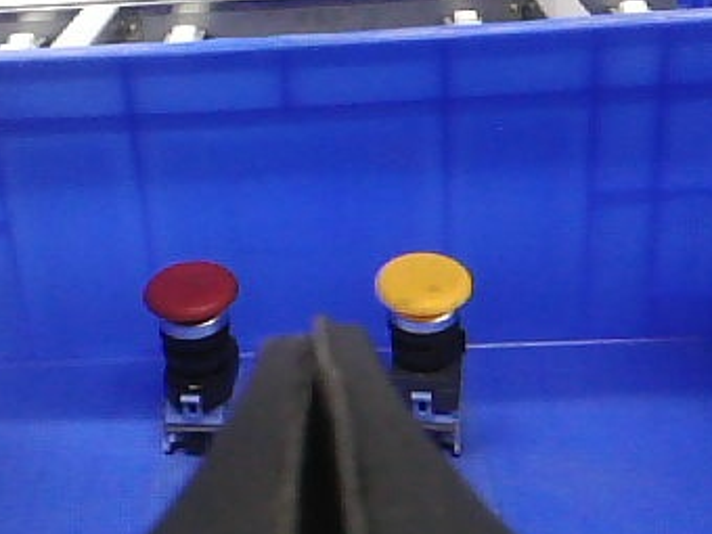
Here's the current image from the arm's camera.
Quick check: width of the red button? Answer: I'd say 1.5 inches.
